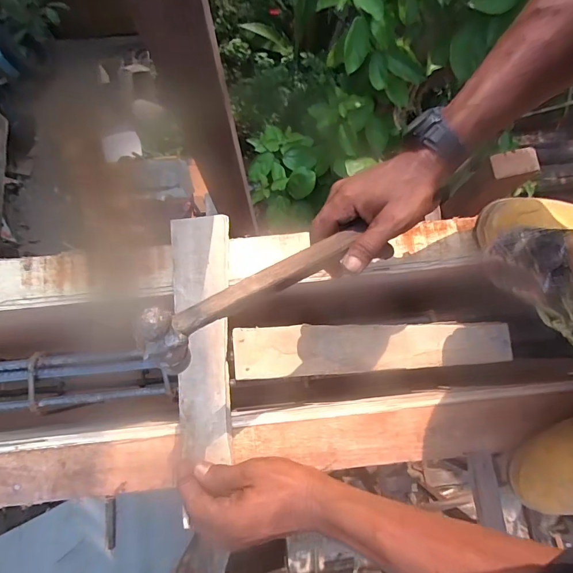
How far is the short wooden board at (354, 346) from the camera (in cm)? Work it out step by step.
Edge pixels: (233, 355), (510, 338)
Physical size ≈ 34.8 cm
Apparent size = √((510 - 233)² + (355 - 338)²) = 278 px
Focal length ≈ 390 px
Distance from the camera = focal length · physical size / apparent size = 390 · 34.8 / 278 = 48.8 cm
